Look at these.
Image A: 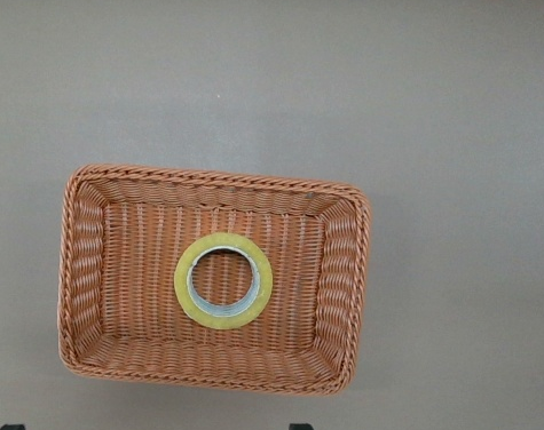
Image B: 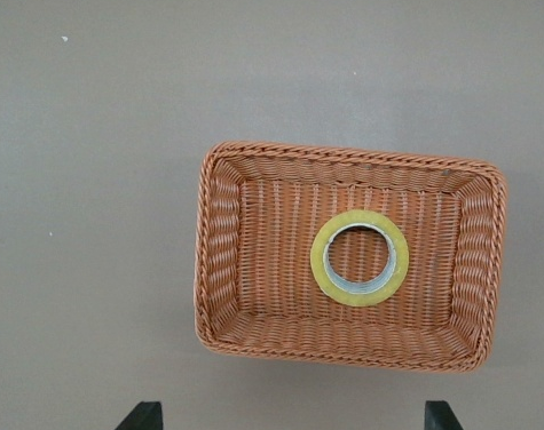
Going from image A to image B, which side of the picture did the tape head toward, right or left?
Right
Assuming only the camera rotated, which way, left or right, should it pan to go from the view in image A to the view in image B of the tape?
Left
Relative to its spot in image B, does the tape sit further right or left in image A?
Left
